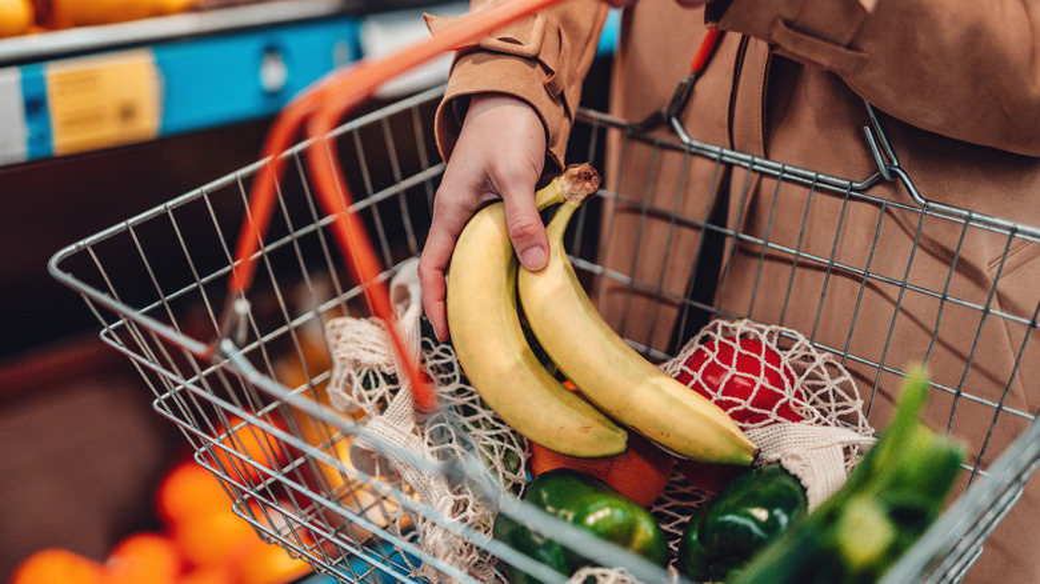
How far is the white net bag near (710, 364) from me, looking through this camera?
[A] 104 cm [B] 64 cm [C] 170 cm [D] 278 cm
[B] 64 cm
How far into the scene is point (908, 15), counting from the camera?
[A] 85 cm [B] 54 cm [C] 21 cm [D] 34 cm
[B] 54 cm
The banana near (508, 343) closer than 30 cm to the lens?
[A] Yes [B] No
[B] No
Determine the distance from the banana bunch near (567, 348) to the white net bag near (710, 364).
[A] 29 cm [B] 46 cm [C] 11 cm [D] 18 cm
[C] 11 cm
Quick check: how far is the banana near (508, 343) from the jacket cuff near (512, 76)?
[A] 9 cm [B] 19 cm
[B] 19 cm
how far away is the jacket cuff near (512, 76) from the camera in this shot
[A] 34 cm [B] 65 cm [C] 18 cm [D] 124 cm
[B] 65 cm
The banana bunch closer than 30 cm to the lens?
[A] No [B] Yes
[A] No
